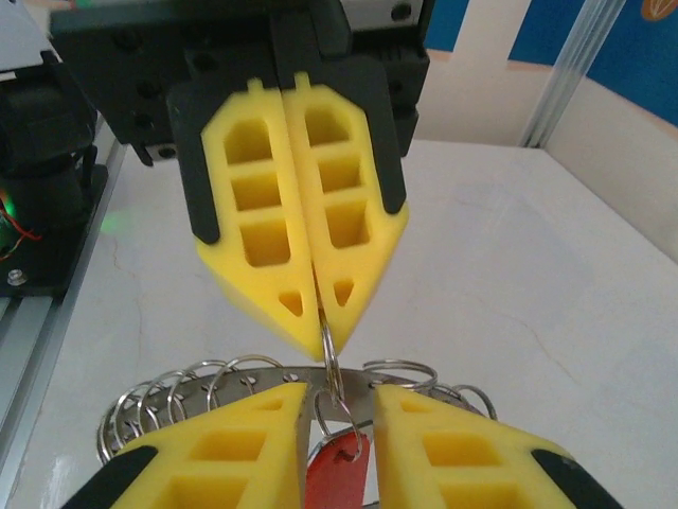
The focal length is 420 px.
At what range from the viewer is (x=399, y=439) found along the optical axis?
6.6 cm

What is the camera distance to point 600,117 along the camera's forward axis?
707mm

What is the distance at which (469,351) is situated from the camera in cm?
37.2

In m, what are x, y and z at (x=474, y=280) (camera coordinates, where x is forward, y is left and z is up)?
(0.448, -0.148, -0.028)

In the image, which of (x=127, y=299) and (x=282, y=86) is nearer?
(x=282, y=86)

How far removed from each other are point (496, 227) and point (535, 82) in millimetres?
385

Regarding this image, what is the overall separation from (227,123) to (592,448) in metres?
0.365

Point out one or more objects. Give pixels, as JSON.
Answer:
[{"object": "red-headed key", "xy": [334, 467]}, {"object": "keyring", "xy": [201, 387]}]

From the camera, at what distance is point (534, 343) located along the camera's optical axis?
1.294 feet

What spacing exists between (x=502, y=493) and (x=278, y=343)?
294 millimetres

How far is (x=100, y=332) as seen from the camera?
319 mm

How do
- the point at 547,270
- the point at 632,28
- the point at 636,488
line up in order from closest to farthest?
the point at 636,488 → the point at 547,270 → the point at 632,28

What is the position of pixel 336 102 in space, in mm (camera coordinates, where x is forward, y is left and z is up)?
(100, 0, 36)

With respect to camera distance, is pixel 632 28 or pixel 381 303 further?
pixel 632 28

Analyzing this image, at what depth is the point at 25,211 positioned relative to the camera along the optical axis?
0.361 m

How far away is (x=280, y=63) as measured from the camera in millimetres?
100

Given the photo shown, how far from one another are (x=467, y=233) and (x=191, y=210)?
18.31 inches

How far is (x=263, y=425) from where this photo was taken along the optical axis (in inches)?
2.79
